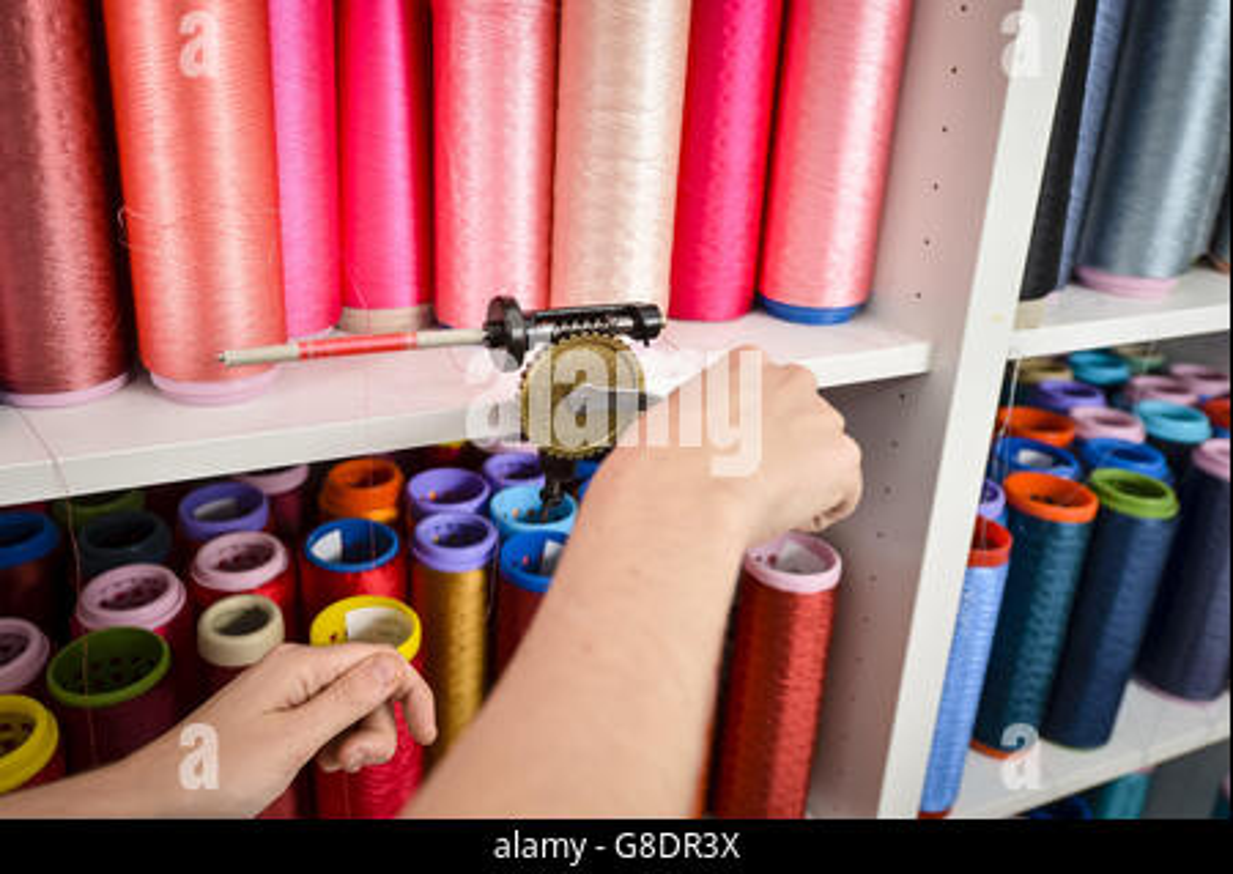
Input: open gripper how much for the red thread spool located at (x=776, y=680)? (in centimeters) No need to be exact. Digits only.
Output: 5
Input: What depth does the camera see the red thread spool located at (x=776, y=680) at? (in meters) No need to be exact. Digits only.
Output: 0.66
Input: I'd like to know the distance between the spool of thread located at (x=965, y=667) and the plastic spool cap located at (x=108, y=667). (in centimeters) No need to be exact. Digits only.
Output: 44
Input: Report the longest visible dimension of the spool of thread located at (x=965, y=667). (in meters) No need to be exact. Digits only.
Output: 0.17
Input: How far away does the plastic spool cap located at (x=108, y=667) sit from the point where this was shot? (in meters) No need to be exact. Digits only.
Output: 0.55
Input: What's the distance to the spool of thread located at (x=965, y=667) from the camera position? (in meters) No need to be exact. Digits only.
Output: 0.71
